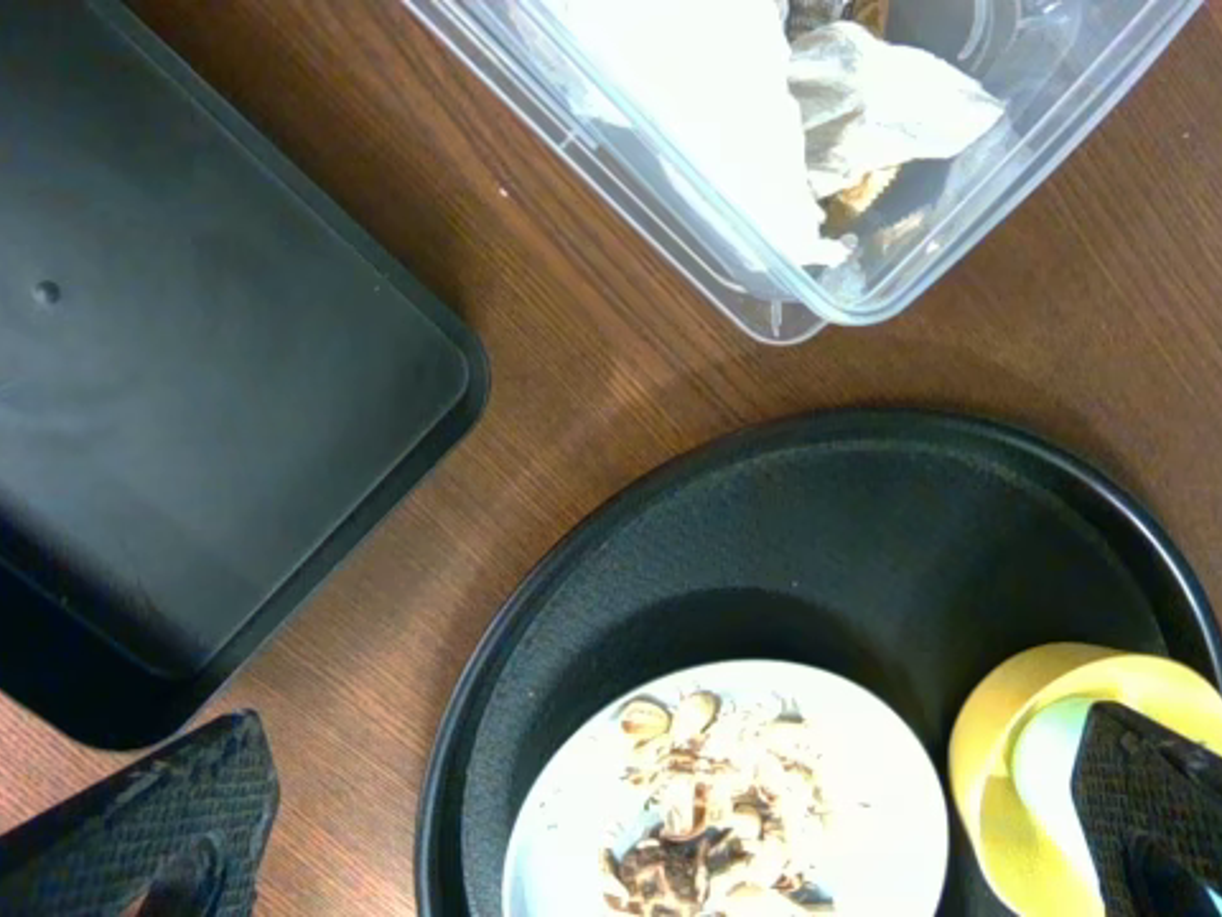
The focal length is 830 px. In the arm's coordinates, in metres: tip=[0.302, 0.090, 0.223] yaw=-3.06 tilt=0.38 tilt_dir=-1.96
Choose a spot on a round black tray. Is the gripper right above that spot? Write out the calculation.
Round black tray: pixel (879, 546)
Where the gripper would land: (575, 476)
Error right in the picture ≈ 0.127 m
Error up in the picture ≈ -0.031 m
Picture right, in the arm's axes = (cos(yaw), sin(yaw)) = (cos(-3.06), sin(-3.06)) = (-0.997, -0.082)
Picture up, in the arm's axes = (-sin(yaw), cos(yaw)) = (0.082, -0.997)
Move = error right * picture right + error up * picture up = 0.127 * (-0.997, -0.082) + (-0.031) * (0.082, -0.997) = (-0.129, 0.020) m
Goal = tip + move = (0.302, 0.090) + (-0.129, 0.020) = (0.173, 0.110) m
Distance to move = sqrt((-0.129)^2 + 0.020^2) = 0.131 m
Lined up (within 0.02 m)? 0.131 >= 0.02, so no
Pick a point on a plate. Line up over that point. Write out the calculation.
Plate: pixel (879, 867)
Where the gripper would land: (575, 476)
Error right in the picture ≈ 0.132 m
Error up in the picture ≈ -0.176 m
Picture right, in the arm's axes = (cos(yaw), sin(yaw)) = (cos(-3.06), sin(-3.06)) = (-0.997, -0.082)
Picture up, in the arm's axes = (-sin(yaw), cos(yaw)) = (0.082, -0.997)
Move = error right * picture right + error up * picture up = 0.132 * (-0.997, -0.082) + (-0.176) * (0.082, -0.997) = (-0.146, 0.165) m
Goal = tip + move = (0.302, 0.090) + (-0.146, 0.165) = (0.156, 0.255) m
Distance to move = sqrt((-0.146)^2 + 0.165^2) = 0.220 m
Lined up before moving (within 0.02 m)? 0.220 >= 0.02, so no
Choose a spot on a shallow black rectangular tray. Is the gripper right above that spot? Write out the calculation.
Shallow black rectangular tray: pixel (179, 383)
Where the gripper would land: (575, 476)
Error right in the picture ≈ -0.140 m
Error up in the picture ≈ 0.035 m
Picture right, in the arm's axes = (cos(yaw), sin(yaw)) = (cos(-3.06), sin(-3.06)) = (-0.997, -0.082)
Picture up, in the arm's axes = (-sin(yaw), cos(yaw)) = (0.082, -0.997)
Move = error right * picture right + error up * picture up = -0.140 * (-0.997, -0.082) + 0.035 * (0.082, -0.997) = (0.142, -0.023) m
Goal = tip + move = (0.302, 0.090) + (0.142, -0.023) = (0.444, 0.067) m
Distance to move = sqrt(0.142^2 + (-0.023)^2) = 0.144 m
Lined up (within 0.02 m)? 0.144 >= 0.02, so no
